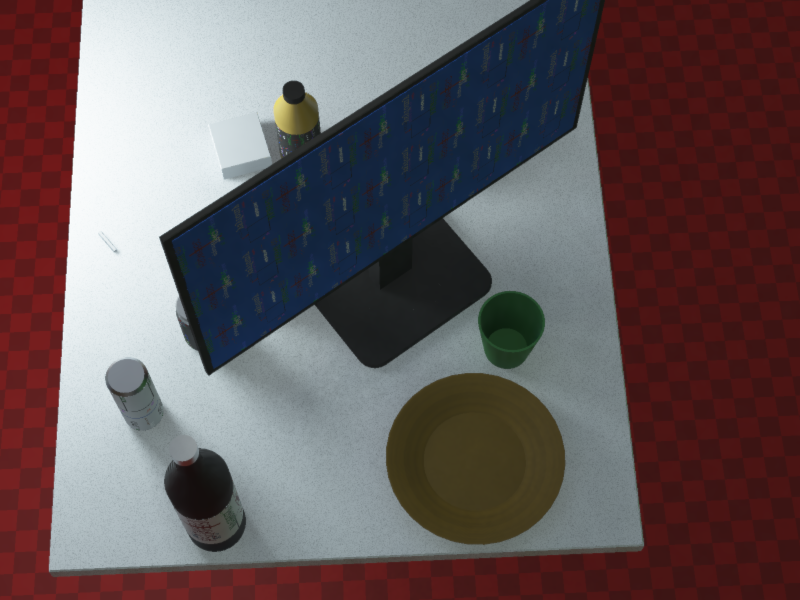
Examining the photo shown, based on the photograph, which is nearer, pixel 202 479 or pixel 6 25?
pixel 202 479

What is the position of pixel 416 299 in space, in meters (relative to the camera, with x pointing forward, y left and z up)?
(1.890, -0.022, 0.001)

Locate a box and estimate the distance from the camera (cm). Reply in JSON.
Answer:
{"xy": [240, 145], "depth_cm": 196.6}

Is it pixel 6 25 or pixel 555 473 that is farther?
pixel 6 25

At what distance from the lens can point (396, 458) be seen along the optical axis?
5.866ft

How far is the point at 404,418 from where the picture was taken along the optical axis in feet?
5.93

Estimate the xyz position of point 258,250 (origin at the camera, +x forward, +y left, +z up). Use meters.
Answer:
(1.537, 0.157, 0.055)

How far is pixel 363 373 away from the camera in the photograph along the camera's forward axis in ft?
6.09

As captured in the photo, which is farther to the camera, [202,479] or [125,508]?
[125,508]

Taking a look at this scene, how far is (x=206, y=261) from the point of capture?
1478mm

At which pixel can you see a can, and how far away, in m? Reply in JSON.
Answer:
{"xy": [134, 393], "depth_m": 1.703}

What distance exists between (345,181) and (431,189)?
0.20 meters

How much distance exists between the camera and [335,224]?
161.4cm

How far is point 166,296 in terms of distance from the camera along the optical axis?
190.2 cm

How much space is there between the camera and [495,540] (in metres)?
1.74

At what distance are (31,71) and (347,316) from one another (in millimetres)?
1557

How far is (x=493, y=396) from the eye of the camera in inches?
72.00

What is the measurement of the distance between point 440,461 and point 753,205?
144.3 centimetres

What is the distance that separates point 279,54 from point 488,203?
0.40 metres
